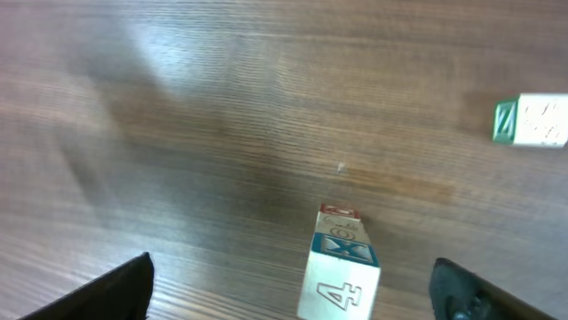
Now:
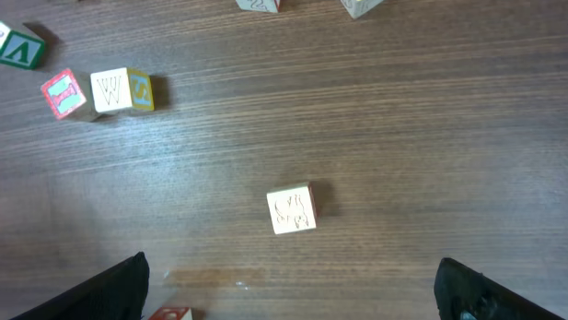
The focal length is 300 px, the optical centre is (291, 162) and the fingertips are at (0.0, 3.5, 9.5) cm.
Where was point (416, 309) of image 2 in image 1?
out of view
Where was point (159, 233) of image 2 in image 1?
[346, 123]
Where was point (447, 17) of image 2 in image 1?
out of view
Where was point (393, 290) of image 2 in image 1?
out of view
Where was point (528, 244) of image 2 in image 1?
out of view
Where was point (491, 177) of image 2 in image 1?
out of view
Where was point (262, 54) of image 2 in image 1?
out of view
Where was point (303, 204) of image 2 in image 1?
[560, 114]
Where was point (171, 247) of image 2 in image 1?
[355, 141]
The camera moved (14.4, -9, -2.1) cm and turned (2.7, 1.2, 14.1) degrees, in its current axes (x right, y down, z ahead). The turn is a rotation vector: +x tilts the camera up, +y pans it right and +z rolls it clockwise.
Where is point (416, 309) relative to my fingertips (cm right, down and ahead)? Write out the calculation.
In image 1: out of view, so can't triangulate
Depth by eye ≈ 23.4 cm
Right of the camera ≈ 9.9 cm
Down from the camera ≈ 11.6 cm
From the fingertips = (right, down, depth) − fingertips = (9.9, 11.6, 23.4) − (0.0, 3.5, 9.5) = (9.9, 8.1, 13.9) cm
If I closed now, would that point be between the fingertips? no
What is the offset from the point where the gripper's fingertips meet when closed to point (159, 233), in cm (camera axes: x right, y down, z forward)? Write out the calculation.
In image 1: (346, 123)
Lens distortion: small
Corrected for the turn = (346, 123) rotated by (-2.7, -1.2, -14.1) degrees = (330, 126)
Shift in x = 330 − 159 = 171 px
Pixels from centre = 330 − 291 = 39 px
Depth = (focal length × move right − pixels from centre × move ahead) ÷ shift = (300 × 14.4 − 39 × (-2.1)) ÷ 171 = (4320 − (-81.9)) ÷ 171 = 4401.9 ÷ 171 = 25.7 cm
Right of the camera = (x − centre x) × depth ÷ focal length = (159 − 291) × 25.7 ÷ 300 = -11.3 cm
Down from the camera = (y − centre y) × depth ÷ focal length = (233 − 162) × 25.7 ÷ 300 = 6.1 cm
From the fingertips = (right, down, depth) − fingertips = (-11.3, 6.1, 25.7) − (0.0, 3.5, 9.5) = (-11.3, 2.6, 16.2) cm
If I closed now, would that point be between the fingertips? no
